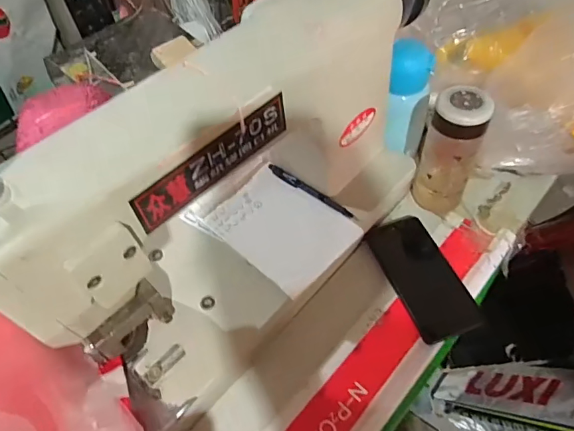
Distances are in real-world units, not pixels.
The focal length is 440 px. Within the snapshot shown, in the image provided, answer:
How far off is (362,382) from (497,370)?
2.135ft

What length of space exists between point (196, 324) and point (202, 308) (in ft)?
0.06

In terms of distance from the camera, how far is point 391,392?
0.48m

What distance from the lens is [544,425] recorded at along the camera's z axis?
2.624 ft

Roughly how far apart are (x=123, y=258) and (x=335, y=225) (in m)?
0.28

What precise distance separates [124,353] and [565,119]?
549mm

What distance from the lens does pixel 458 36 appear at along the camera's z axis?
60.4 cm

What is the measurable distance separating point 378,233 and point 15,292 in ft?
1.82

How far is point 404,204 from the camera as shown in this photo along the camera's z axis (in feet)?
2.04

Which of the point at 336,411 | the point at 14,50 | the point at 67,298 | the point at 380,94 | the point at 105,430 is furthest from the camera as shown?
the point at 14,50

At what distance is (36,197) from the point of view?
0.30m

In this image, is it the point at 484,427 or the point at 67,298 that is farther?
the point at 484,427

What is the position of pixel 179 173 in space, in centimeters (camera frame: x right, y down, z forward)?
(-8.6, -3.3, 35.4)

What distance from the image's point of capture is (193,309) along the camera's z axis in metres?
0.50

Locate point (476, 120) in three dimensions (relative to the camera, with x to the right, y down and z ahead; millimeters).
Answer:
(207, -105, 483)

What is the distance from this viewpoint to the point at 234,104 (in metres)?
0.36

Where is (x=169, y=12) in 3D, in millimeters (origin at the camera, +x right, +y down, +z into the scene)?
(-405, -697, 1511)

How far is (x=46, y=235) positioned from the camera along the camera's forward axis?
0.29m

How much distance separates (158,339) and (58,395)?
4.31 inches

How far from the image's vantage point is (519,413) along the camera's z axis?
0.86 meters

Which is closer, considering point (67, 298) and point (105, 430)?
point (67, 298)

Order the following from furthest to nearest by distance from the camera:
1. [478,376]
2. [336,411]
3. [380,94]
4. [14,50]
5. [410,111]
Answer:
[14,50] > [478,376] > [410,111] > [380,94] > [336,411]
